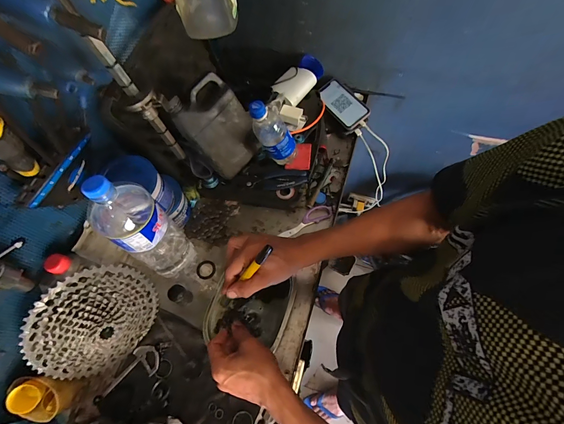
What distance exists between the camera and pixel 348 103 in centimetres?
76.4

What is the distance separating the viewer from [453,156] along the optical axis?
36.96 inches

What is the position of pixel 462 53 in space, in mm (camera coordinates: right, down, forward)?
(420, -368, 677)

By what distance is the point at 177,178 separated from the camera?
0.633 m

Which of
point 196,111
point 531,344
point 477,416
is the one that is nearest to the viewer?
point 531,344

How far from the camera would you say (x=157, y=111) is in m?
0.530

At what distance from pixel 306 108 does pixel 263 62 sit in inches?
8.56

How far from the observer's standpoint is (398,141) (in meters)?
0.941

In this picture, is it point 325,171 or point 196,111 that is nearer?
point 196,111

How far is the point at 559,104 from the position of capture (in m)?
0.741

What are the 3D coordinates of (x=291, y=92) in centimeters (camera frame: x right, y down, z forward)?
(2.5, -30.6, 75.2)

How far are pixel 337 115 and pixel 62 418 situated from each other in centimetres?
85.2

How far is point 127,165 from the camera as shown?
523 mm

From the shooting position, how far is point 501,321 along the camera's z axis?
0.658 feet

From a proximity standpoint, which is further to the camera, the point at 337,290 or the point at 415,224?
the point at 337,290

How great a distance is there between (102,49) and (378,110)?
0.705m

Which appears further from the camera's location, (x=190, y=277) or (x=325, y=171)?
(x=325, y=171)

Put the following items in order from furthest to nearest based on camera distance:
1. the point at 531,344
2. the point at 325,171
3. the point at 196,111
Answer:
the point at 325,171 → the point at 196,111 → the point at 531,344

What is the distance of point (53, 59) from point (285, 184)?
1.397 feet

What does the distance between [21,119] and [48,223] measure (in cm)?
20.3

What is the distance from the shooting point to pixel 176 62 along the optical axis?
2.124 feet

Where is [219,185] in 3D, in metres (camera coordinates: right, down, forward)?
(-0.143, -0.061, 0.675)

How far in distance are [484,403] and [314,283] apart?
1.357ft
